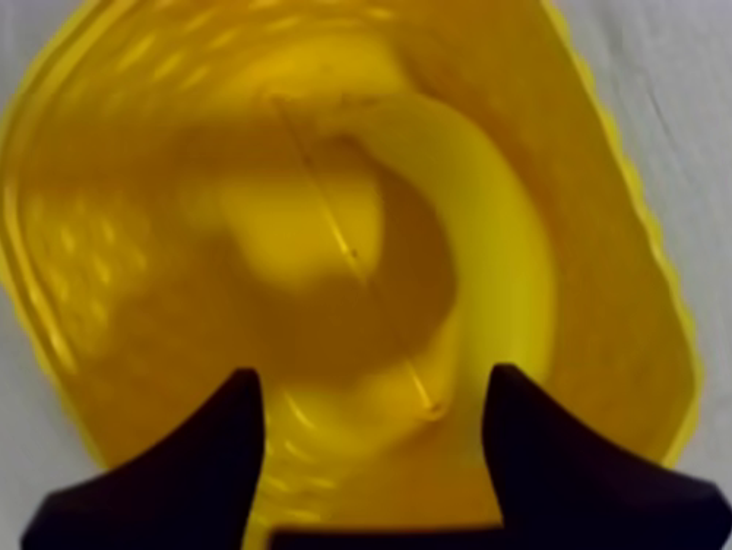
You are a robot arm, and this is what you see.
In this image, the depth of pixel (260, 31) is roughly 218 mm.
For pixel (8, 442) versus pixel (361, 73), closer to the camera is pixel (361, 73).
In this image, the depth of pixel (721, 264) is roughly 241 mm.
Seen from the camera, pixel (200, 202) lies at a depth of 247 mm.
The estimated depth of pixel (347, 40) from the camera is 233 mm.
In this image, the depth of pixel (548, 51) is roughly 239 mm.
Taking depth into account, pixel (347, 40) and pixel (361, 73) are 17 mm apart.
